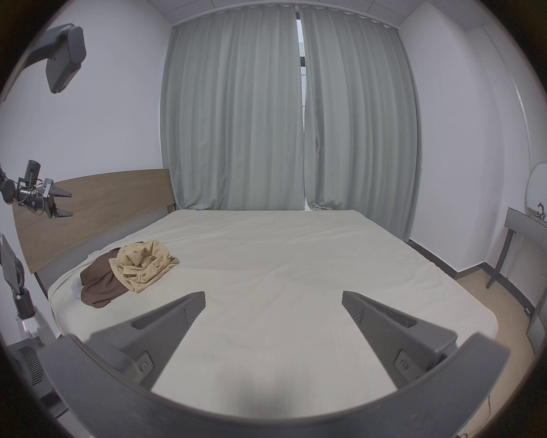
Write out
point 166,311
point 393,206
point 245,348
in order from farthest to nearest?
1. point 393,206
2. point 245,348
3. point 166,311

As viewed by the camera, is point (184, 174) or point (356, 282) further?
point (184, 174)

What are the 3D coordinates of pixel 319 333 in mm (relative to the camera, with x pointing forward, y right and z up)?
(299, 113, -280)

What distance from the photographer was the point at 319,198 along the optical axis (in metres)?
1.44

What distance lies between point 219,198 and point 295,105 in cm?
117.6

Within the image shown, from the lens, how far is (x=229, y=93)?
113.1 centimetres

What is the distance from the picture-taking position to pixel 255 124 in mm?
1216

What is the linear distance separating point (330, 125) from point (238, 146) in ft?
2.90

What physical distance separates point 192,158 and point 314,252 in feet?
4.83

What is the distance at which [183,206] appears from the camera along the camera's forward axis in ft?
4.91

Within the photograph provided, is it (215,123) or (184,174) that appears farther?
(184,174)

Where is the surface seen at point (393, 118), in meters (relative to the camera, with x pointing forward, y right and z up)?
(1.045, 1.212, 1.020)

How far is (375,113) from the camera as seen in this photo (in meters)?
1.07

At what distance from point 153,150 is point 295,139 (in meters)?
1.46

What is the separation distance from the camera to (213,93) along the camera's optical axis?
44.29 inches

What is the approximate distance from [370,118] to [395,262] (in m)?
1.37

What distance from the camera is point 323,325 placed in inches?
12.63

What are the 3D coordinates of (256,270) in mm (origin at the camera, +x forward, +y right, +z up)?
(565, -65, -199)

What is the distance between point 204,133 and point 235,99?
45.2cm

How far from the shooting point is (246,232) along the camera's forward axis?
93.3cm

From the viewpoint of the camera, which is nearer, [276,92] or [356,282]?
[356,282]

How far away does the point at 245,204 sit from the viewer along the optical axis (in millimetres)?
1513

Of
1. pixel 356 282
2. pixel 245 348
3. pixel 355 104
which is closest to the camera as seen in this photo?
pixel 245 348
